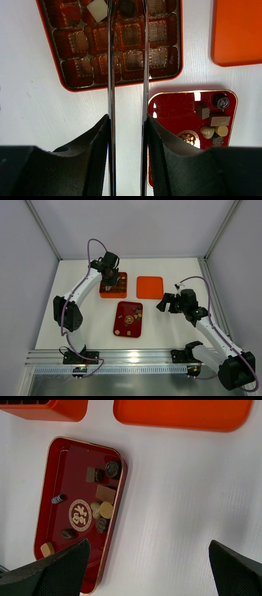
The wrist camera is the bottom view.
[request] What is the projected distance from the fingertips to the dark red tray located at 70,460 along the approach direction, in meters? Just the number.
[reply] 0.217
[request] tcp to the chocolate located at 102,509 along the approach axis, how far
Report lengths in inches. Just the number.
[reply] 4.7
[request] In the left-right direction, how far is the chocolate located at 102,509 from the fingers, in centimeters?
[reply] left 7.2
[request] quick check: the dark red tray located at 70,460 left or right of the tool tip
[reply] left
